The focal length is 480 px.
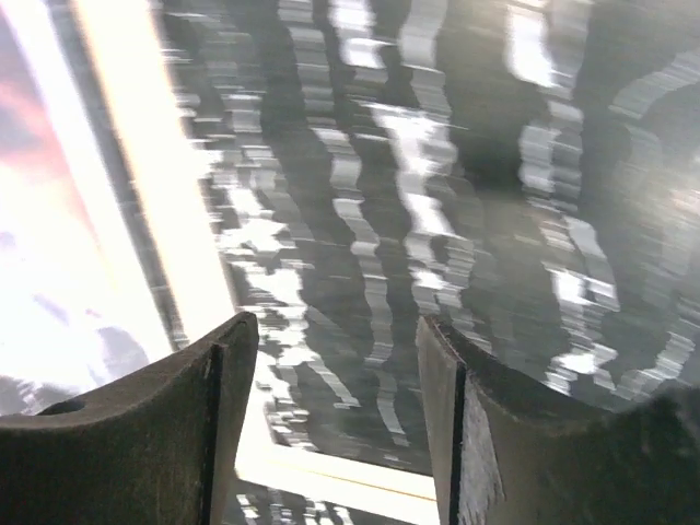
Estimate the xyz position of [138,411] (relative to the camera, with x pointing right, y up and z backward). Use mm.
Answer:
(-32, -23, -72)

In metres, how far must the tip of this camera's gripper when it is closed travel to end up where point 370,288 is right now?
0.10

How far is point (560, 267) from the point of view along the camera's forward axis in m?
0.20

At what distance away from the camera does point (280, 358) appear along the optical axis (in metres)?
0.30

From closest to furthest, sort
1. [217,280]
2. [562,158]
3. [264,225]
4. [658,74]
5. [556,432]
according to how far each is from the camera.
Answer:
[556,432], [658,74], [562,158], [264,225], [217,280]

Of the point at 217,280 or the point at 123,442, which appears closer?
the point at 123,442

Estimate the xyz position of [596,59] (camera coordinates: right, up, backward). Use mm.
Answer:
(89, 73, -168)

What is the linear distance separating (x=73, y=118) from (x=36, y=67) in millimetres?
34

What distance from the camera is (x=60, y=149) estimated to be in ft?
0.98

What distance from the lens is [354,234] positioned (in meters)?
0.24

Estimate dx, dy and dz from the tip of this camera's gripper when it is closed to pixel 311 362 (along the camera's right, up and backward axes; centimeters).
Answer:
(-1.9, -4.2, -14.3)

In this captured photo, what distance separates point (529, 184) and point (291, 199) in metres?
0.12

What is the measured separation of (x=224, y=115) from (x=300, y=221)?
6.6 centimetres

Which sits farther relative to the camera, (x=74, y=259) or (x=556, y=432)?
(x=74, y=259)

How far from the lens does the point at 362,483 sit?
1.053ft

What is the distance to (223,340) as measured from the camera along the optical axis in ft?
0.38

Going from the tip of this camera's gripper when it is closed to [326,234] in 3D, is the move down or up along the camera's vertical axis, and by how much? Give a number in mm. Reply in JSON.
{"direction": "up", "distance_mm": 34}

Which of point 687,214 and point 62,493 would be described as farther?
point 687,214

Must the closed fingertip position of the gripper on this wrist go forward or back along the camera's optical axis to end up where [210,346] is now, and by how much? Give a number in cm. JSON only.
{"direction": "back", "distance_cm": 3.9}

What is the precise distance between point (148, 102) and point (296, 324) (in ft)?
0.49

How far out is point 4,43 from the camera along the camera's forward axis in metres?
0.28

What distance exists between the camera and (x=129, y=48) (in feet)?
0.82

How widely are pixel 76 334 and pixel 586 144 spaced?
386mm

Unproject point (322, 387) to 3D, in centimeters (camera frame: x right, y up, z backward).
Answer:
(-1.7, -7.9, -29.7)

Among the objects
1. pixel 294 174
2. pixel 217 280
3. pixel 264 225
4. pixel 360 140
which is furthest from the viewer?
pixel 217 280

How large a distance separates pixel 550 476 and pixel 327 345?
0.23 meters

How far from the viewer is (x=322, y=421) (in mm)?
311
